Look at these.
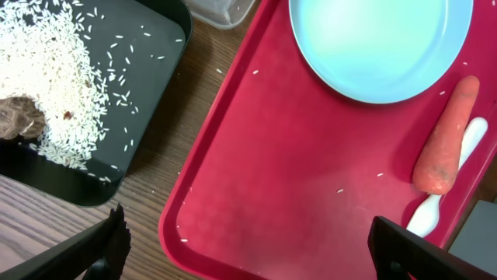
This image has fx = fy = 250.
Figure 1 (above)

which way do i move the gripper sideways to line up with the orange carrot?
Right.

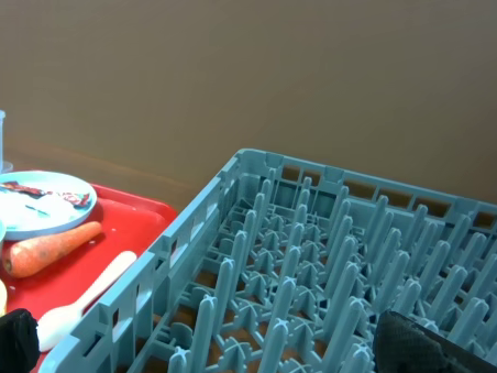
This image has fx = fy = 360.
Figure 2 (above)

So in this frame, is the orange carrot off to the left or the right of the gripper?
Left.

